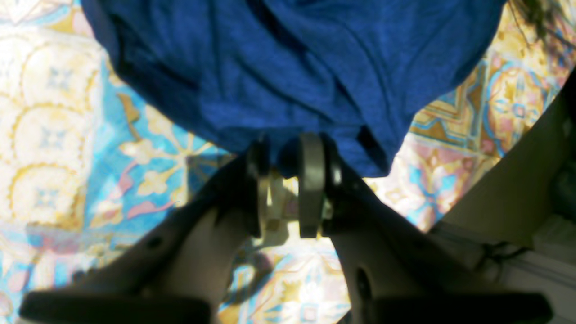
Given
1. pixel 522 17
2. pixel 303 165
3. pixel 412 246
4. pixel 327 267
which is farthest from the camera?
pixel 522 17

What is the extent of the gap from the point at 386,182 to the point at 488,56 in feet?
0.467

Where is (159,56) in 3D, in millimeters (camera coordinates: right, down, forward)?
(-65, -53, 120)

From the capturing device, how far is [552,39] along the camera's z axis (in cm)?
22.4

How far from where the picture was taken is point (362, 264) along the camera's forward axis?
7.6 cm

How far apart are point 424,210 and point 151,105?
0.195 metres

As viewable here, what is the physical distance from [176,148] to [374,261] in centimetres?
11.3

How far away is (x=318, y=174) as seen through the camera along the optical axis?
9.1cm

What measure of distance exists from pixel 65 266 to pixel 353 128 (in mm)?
169

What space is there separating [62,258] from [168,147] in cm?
7.6

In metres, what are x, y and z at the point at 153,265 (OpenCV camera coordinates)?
(-0.031, 0.022, 0.053)

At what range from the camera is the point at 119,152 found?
0.125 metres

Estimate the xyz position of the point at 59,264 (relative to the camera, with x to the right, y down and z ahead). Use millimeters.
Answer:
(-117, 50, 121)

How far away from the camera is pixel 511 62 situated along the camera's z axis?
21.0cm

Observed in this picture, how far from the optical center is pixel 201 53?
0.122m

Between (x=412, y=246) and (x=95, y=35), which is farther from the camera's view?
(x=95, y=35)

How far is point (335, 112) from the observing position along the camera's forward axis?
0.137 metres

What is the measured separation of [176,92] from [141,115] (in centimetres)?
2.2

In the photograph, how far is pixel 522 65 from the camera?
0.703 feet

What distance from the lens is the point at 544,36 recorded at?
220 mm

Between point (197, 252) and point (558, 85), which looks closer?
point (197, 252)

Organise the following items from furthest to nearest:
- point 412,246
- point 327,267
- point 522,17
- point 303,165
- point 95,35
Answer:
point 522,17 > point 327,267 > point 95,35 > point 303,165 > point 412,246

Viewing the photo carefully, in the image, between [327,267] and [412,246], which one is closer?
[412,246]
